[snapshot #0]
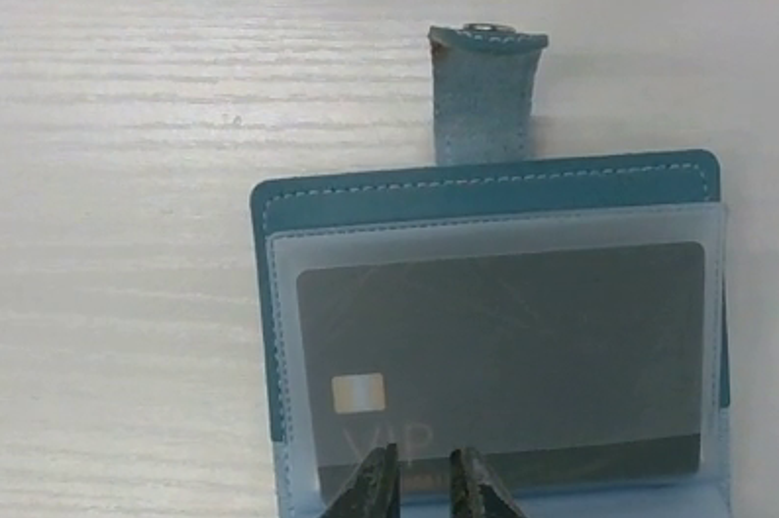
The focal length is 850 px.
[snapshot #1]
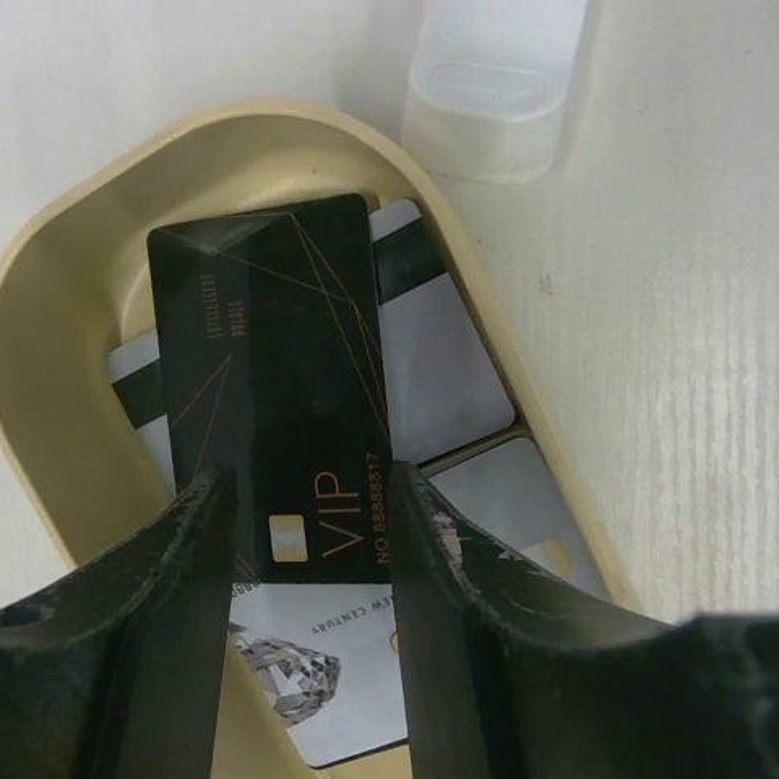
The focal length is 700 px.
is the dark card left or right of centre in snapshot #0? right
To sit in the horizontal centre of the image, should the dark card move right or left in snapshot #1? right
